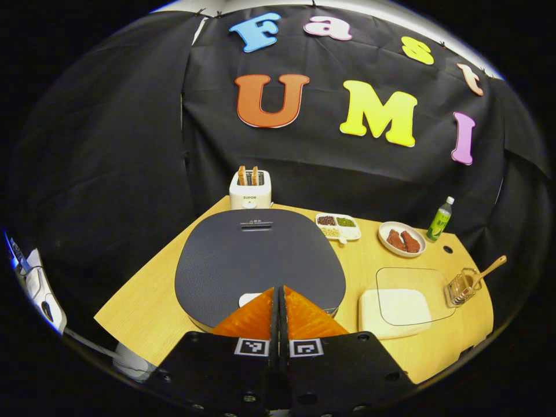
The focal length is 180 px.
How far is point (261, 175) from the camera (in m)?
0.609
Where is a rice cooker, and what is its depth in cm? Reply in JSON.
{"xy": [258, 260], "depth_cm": 19.9}
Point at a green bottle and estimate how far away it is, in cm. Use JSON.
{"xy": [440, 218], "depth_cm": 50.4}
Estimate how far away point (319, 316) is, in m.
0.096
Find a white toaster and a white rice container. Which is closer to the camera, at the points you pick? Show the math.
White toaster: at (249, 190), depth ≈ 49.0 cm
White rice container: at (392, 313), depth ≈ 28.2 cm
Compare the depths: 28.2 < 49.0
Answer: white rice container
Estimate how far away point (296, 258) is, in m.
0.205
